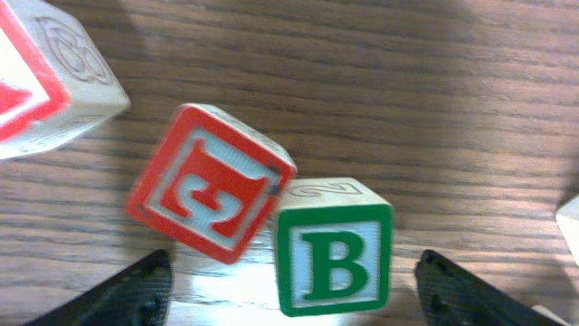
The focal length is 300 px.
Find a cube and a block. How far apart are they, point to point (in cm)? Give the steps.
Cube: at (63, 94), depth ≈ 6.1 cm
Block: at (220, 171), depth ≈ 6.7 cm
Difference across the image ≈ 3.6 cm
Depth difference = 6.7 − 6.1 = 0.6 cm
Total distance = √(difference across the image² + depth difference²) = √(3.6² + 0.6²) = 3.6 cm
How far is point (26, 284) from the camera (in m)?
0.096
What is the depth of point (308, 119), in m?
0.097
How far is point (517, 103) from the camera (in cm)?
10.4
